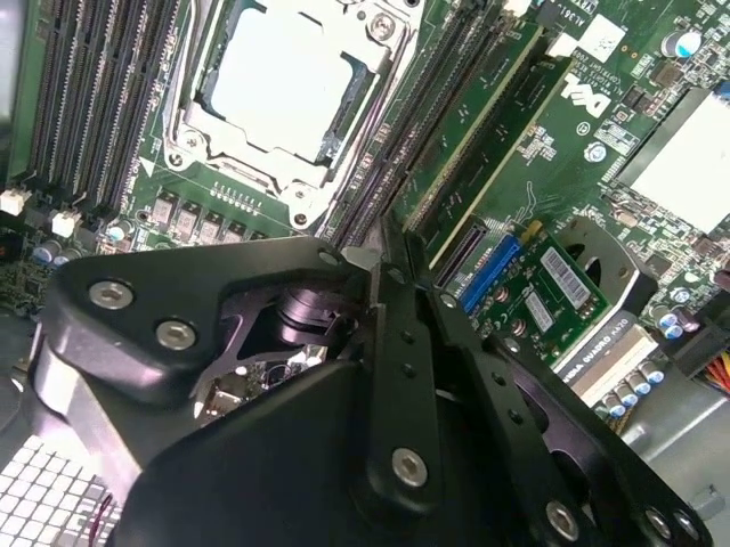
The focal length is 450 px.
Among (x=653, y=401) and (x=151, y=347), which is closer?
(x=151, y=347)

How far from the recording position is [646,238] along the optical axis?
20.0 cm

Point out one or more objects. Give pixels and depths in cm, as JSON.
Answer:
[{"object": "CPU socket", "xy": [280, 86], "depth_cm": 16.4}, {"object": "ram", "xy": [494, 147], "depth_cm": 16.1}]

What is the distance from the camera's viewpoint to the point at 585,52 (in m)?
0.163

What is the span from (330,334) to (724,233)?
0.621ft

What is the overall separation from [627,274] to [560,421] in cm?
5.8

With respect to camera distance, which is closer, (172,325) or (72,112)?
(172,325)

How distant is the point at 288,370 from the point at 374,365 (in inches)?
6.11

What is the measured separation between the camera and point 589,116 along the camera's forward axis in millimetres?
174

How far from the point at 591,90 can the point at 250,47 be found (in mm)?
127

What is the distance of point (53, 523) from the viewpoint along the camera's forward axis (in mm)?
166

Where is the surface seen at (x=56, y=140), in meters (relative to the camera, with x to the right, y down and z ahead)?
(-0.124, -0.052, 0.180)

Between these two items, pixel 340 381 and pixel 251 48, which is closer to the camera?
pixel 340 381

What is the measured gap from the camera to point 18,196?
0.580 feet

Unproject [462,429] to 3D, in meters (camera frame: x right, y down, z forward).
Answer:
(0.019, 0.031, 0.088)

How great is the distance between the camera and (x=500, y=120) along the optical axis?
165 millimetres

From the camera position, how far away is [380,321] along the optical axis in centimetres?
10.0

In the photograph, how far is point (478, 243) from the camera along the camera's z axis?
197mm
